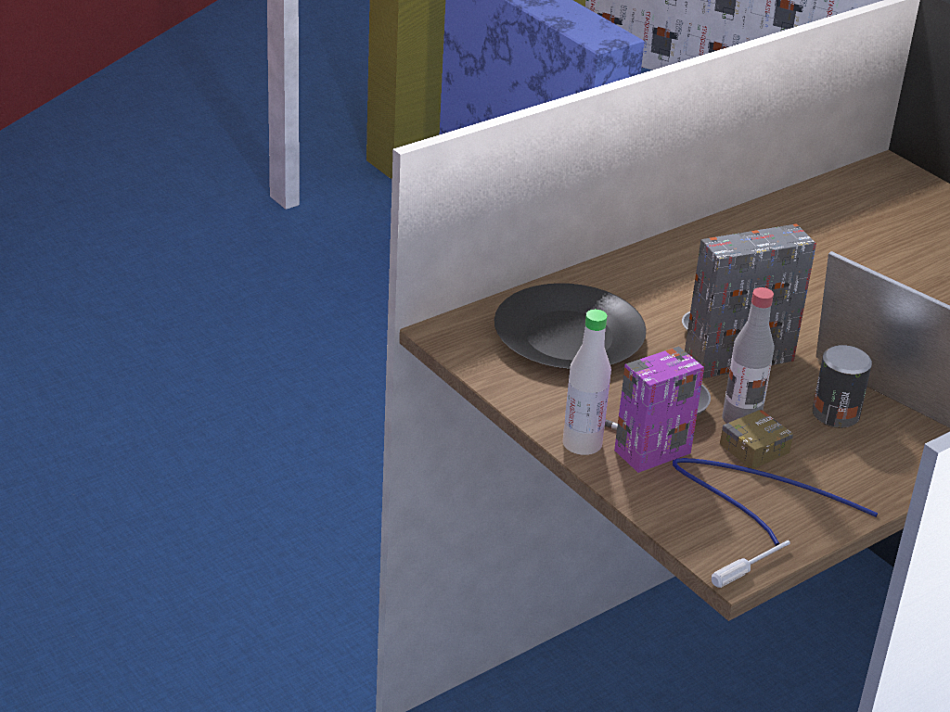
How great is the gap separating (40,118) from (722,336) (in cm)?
312.5

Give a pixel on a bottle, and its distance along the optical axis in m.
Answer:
[751, 361], 2.667 m

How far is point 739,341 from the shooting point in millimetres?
2671

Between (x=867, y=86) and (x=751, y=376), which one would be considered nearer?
(x=751, y=376)

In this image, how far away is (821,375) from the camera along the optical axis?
107.52 inches

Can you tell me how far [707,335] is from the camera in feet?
9.171

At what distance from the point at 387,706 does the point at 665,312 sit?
98.4 centimetres

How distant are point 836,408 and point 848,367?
7.2cm

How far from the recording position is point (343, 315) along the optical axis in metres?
4.571

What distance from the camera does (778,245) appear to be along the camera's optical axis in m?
2.758

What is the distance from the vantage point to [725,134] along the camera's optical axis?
10.436 feet

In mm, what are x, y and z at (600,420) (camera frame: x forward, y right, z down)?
(2641, 186, 95)

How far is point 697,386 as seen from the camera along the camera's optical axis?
2606 millimetres

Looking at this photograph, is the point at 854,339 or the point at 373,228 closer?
the point at 854,339

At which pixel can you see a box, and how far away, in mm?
(658,409), 2585 mm

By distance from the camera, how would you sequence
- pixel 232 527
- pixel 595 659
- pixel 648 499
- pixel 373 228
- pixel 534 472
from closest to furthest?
pixel 648 499 < pixel 534 472 < pixel 595 659 < pixel 232 527 < pixel 373 228

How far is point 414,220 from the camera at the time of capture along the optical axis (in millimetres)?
2810

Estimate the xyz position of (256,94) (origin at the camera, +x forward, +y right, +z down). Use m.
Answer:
(5.550, -0.678, -0.814)

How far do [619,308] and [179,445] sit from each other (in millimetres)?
1486
